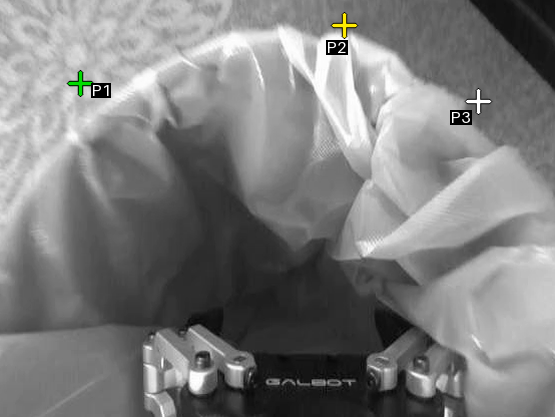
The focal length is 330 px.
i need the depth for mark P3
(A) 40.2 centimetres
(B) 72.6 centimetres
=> (A)
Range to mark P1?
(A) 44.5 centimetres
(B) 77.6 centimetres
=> (A)
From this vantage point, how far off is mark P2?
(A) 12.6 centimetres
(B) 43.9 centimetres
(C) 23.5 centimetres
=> (B)
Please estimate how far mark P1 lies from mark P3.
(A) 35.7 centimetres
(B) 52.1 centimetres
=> (B)
